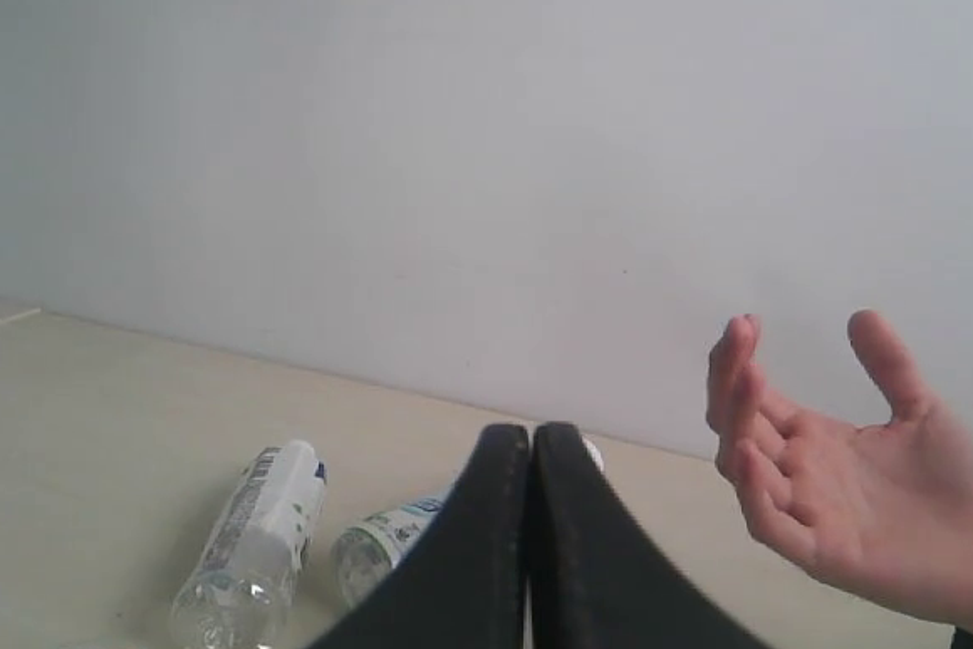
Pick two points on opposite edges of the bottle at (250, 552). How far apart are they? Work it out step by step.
Actual size ~ 6.3 cm
Endpoints: (211, 531), (295, 576)
Apparent size = sqrt((295 - 211)**2 + (576 - 531)**2) = 95 px
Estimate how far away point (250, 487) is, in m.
0.584
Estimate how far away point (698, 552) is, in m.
0.629
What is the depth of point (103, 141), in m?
0.937
